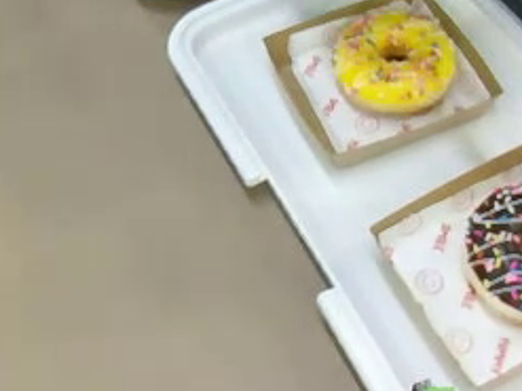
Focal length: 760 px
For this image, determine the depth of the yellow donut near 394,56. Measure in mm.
557
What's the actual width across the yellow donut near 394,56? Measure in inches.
3.6
